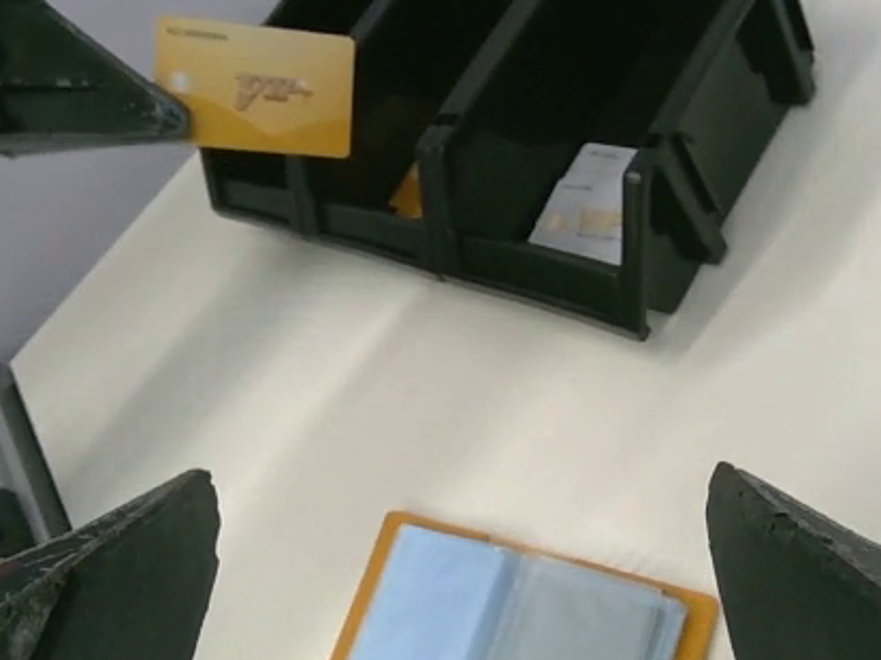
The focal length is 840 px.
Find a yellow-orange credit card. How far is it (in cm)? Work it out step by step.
Position in the image: (261, 88)
Edge pixels: (157, 79), (351, 95)
Size in pixels = sqrt((351 - 157)**2 + (95 - 79)**2) = 195 px
Real size ~ 8.2 cm
Depth = focal length * real size / size in pixels = 840 * 8.2 / 195 = 35.3 cm
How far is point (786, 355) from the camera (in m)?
0.33
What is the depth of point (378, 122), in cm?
49.6
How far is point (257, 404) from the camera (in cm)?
49.0
